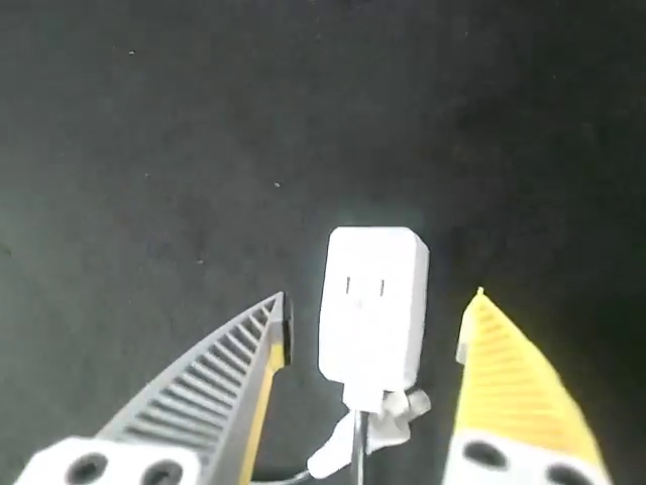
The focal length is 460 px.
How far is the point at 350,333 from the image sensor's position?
13.1 cm

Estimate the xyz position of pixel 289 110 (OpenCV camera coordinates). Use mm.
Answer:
(-9, -52, 189)

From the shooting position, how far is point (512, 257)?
15.3 centimetres

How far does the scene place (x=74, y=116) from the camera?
241mm

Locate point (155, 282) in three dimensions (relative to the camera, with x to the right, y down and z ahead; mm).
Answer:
(-73, 21, 215)

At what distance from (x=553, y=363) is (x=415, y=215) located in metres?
0.065

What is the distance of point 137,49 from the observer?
22.5cm

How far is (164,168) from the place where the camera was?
0.215 meters

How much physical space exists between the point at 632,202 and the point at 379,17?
10.8cm

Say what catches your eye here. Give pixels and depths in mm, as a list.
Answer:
- white socket block [372, 304]: 129 mm

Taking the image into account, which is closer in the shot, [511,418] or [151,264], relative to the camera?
[511,418]

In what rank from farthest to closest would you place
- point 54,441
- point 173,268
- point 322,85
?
1. point 54,441
2. point 173,268
3. point 322,85

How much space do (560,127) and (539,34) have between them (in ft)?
0.106

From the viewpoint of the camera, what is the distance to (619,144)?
14.1 cm

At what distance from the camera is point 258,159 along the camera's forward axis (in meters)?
0.194

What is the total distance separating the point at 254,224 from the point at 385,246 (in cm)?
7.9

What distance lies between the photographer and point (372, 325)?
12.9 centimetres

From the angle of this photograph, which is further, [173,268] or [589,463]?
[173,268]
